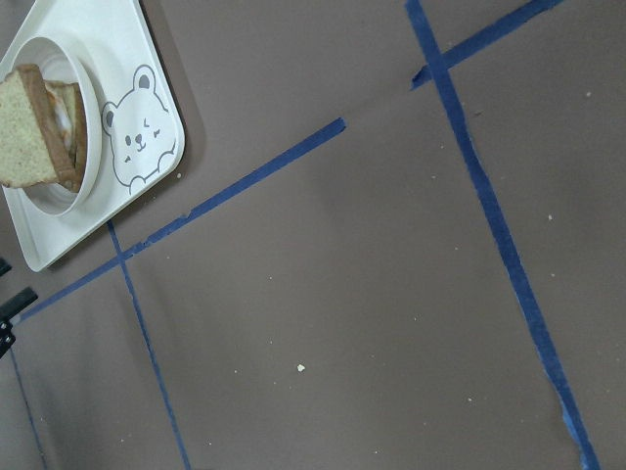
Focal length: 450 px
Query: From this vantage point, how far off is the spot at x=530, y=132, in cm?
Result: It's 25.0 centimeters away.
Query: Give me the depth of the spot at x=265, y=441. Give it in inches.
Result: 16.1 inches from the camera.
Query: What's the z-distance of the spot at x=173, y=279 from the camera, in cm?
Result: I'd say 45.7 centimeters.
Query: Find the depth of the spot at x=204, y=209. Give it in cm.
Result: Its depth is about 41.5 centimeters.
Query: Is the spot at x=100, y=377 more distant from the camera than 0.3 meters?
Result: Yes.
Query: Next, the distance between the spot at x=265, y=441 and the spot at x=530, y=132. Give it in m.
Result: About 0.334 meters.
